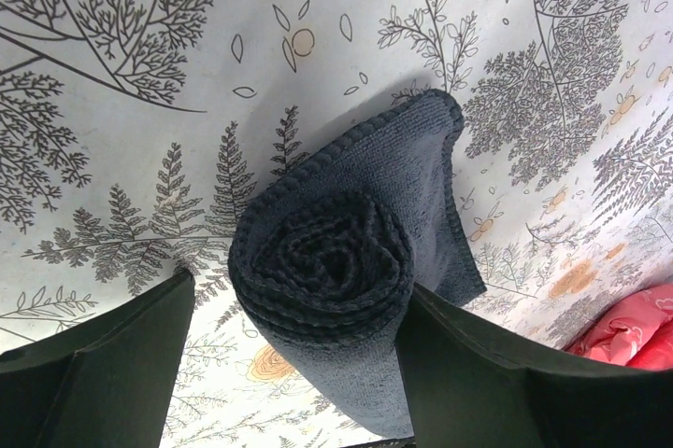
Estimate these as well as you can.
left or right to line up w/ the grey towel at [350, 232]?
right
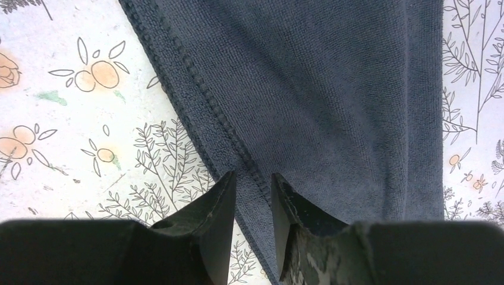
left or right to line up w/ the dark slate-grey towel at [299, 79]?
right
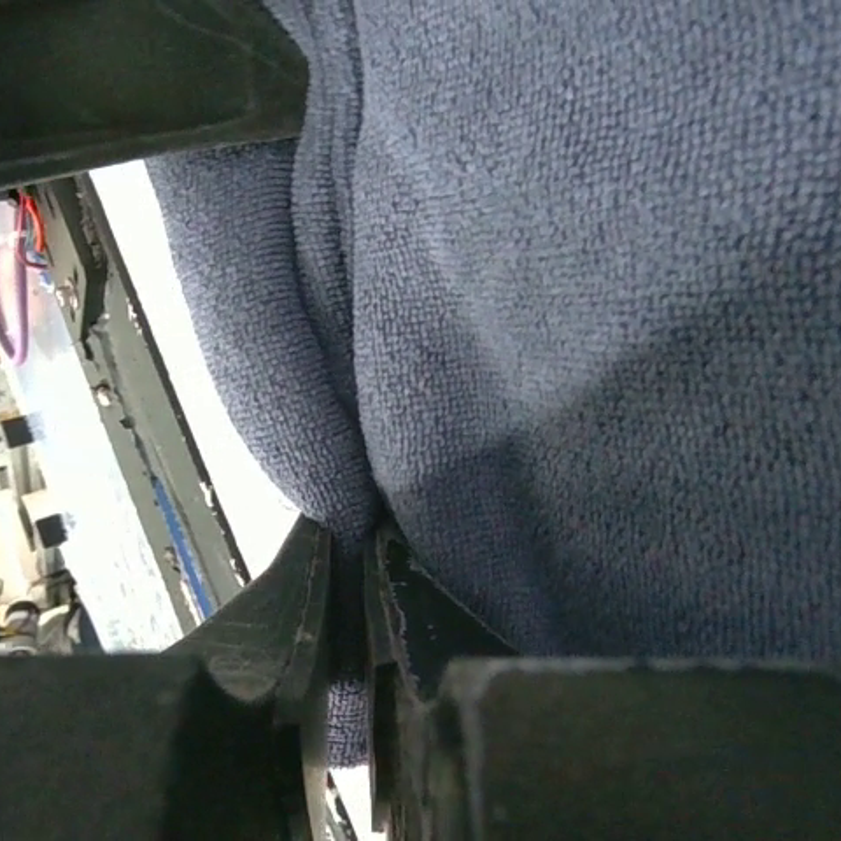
left or right to line up w/ the grey towel at [640, 288]?
right
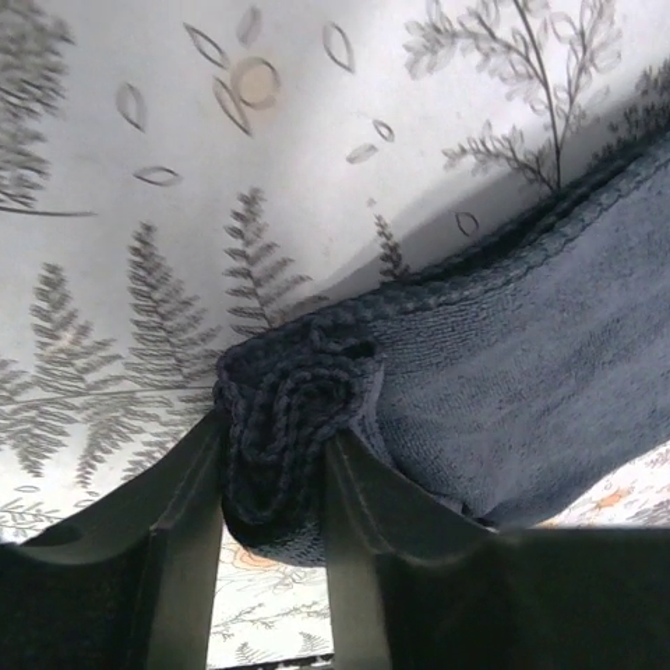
left or right to line up w/ the dark slate-grey towel at [519, 366]?
right
